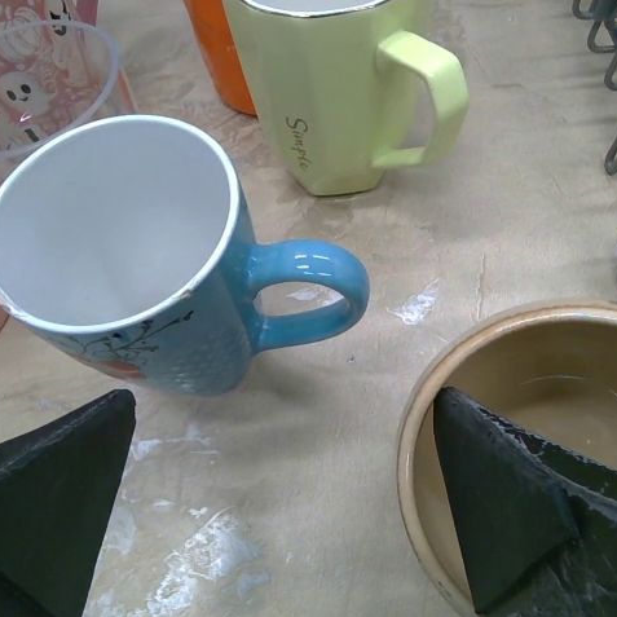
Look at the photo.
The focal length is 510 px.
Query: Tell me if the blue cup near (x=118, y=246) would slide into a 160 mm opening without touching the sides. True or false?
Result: True.
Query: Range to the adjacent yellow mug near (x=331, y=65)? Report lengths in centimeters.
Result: ~18.9 cm.
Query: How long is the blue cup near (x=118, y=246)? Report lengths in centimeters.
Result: ~10.9 cm.
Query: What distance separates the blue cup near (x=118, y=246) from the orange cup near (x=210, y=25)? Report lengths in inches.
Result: ~5.4 in.
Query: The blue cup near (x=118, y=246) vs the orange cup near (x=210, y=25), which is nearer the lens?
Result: The blue cup.
